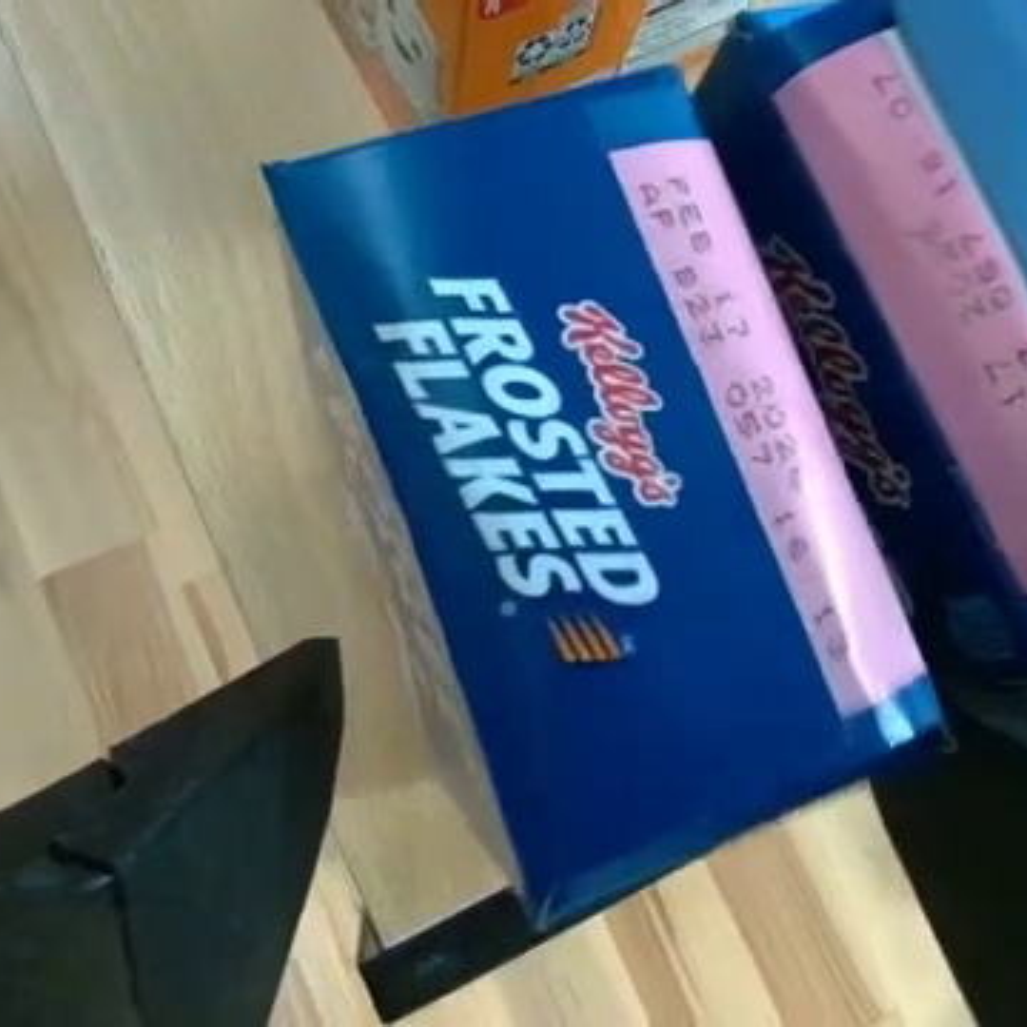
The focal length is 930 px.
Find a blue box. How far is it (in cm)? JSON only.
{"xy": [668, 666], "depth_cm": 7.5}
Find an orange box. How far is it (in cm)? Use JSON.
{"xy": [455, 55], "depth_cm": 16.1}
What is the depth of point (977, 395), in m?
0.08
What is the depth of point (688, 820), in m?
0.07
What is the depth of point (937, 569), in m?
0.09
